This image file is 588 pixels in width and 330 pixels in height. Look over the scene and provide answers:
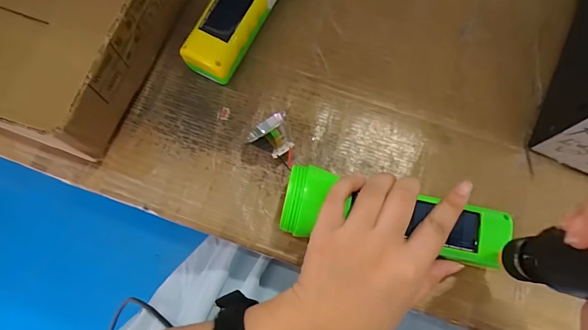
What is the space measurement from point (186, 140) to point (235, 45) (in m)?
0.090

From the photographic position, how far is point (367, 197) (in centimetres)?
24.8

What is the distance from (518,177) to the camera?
310 millimetres

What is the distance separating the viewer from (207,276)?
35.7cm

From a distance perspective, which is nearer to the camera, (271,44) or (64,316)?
(271,44)

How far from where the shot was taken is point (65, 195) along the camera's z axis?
1308 millimetres

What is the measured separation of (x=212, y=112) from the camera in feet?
1.073

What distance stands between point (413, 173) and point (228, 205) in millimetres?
155

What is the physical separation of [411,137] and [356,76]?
73 millimetres

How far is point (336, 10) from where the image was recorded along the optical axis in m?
0.354

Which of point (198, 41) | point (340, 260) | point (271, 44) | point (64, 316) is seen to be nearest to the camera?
point (340, 260)

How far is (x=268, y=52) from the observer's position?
338mm

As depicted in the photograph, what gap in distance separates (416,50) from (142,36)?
0.237 m

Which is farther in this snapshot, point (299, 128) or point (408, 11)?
point (408, 11)

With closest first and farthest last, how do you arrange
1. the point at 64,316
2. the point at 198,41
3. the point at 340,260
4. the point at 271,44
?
the point at 340,260
the point at 198,41
the point at 271,44
the point at 64,316

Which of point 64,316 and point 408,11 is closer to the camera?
point 408,11

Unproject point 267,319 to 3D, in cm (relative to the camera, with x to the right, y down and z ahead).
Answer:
(-1.7, 10.1, 24.3)

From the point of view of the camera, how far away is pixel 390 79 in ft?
1.099

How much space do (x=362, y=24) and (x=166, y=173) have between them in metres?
0.224

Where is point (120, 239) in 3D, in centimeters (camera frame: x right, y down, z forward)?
(-73.2, 31.2, 157.3)

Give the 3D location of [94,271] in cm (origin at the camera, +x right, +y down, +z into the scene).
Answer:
(-82.6, 44.2, 154.3)

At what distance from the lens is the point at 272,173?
0.312 metres

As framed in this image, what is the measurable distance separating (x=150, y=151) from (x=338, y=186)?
0.170m
